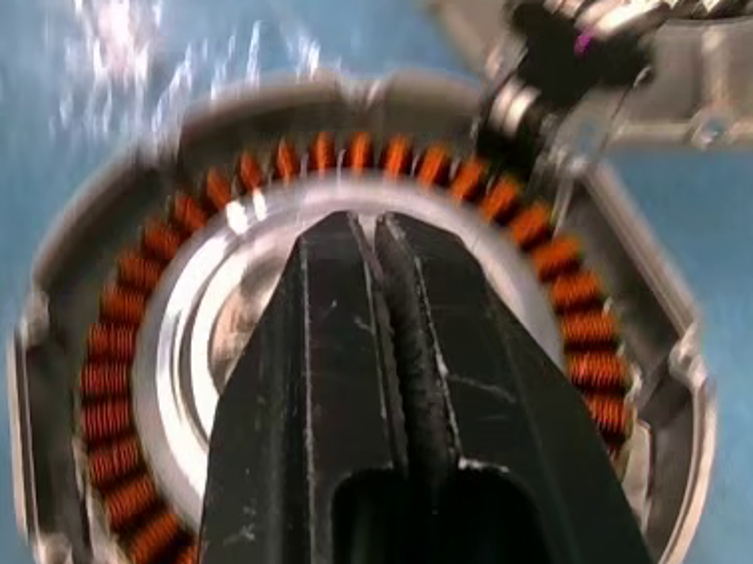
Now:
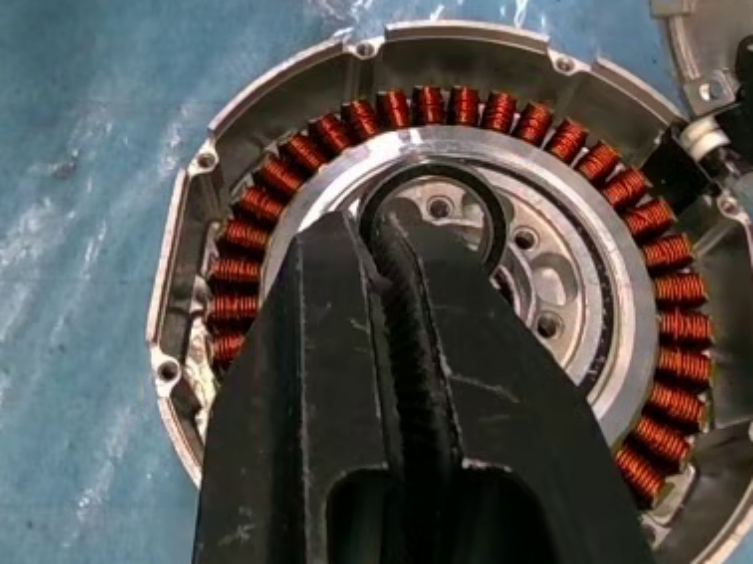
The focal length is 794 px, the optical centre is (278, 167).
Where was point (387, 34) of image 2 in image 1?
[183, 123]
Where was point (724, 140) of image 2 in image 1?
[530, 98]
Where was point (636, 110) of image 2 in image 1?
[445, 105]
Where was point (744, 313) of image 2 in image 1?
[620, 254]
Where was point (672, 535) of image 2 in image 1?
[653, 507]
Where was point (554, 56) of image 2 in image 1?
[351, 85]
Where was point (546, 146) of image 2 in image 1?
[379, 172]
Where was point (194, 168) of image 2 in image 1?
[25, 330]
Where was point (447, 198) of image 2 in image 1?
hidden
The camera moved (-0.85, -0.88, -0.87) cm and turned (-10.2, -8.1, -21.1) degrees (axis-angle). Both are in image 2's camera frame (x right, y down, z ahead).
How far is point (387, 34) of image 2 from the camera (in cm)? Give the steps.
Match in image 1: (183, 123)
Lens distortion: small
Without the rotation = (183, 123) rotated by (10.2, 8.1, 21.1) degrees = (341, -30)
Parallax in y = -30 − 34 = -64 px
Pixels from centre = -30 − 167 = -197 px
Depth = (focal length × move down − pixels from centre × move ahead) ÷ parallax = (794 × (-0.88) − (-197) × (-0.87)) ÷ (-64) = (-698.72 − 171.39) ÷ (-64) = -870.11 ÷ (-64) = 13.6 cm
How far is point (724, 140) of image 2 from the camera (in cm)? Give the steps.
Match in image 1: (530, 98)
Lens distortion: small
Without the rotation = (530, 98) rotated by (10.2, 8.1, 21.1) degrees = (701, 73)
Parallax in y = 73 − 140 = -67 px
Pixels from centre = 73 − 167 = -94 px
Depth = (focal length × move down − pixels from centre × move ahead) ÷ parallax = (794 × (-0.88) − (-94) × (-0.87)) ÷ (-67) = (-698.72 − 81.78) ÷ (-67) = -780.5 ÷ (-67) = 11.6 cm
